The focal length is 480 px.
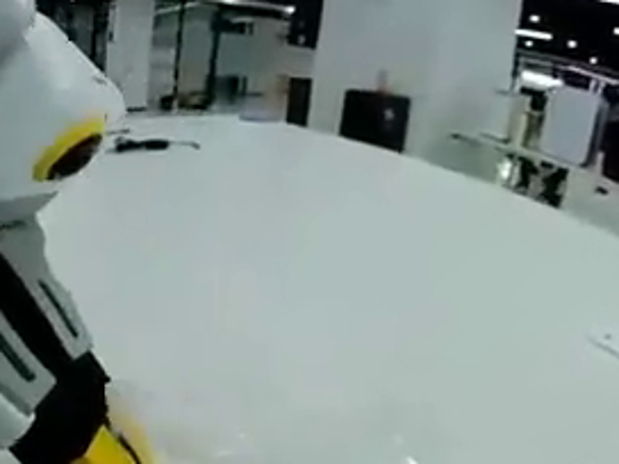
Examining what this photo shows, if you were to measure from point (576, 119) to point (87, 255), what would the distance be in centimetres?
241.9

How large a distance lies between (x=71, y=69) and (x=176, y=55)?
19.811 feet

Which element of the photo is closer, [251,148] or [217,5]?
[251,148]

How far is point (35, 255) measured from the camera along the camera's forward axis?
0.17 m

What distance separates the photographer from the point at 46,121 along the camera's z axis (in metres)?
0.12

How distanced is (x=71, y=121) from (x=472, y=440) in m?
0.31

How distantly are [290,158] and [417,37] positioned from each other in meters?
1.75

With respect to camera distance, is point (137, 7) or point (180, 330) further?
point (137, 7)

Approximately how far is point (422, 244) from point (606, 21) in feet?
18.66

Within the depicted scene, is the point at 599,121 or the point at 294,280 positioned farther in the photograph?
the point at 599,121

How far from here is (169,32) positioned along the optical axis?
17.872 ft

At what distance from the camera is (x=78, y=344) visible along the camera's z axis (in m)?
0.17

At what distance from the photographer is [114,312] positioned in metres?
0.41

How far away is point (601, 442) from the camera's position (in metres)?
0.31

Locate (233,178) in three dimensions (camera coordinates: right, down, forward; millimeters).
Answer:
(-149, -106, 937)

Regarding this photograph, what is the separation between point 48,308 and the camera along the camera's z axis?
0.16m

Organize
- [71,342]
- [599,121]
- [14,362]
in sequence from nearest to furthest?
[14,362]
[71,342]
[599,121]

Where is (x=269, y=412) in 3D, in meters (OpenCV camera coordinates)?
(-0.028, 0.124, 0.313)

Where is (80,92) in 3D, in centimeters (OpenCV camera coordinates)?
(-6.5, -4.2, 12.4)

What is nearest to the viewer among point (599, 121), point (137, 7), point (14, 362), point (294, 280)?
point (14, 362)

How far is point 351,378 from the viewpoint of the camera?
364mm

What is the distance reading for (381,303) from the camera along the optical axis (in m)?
0.50

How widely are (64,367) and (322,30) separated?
120.51 inches
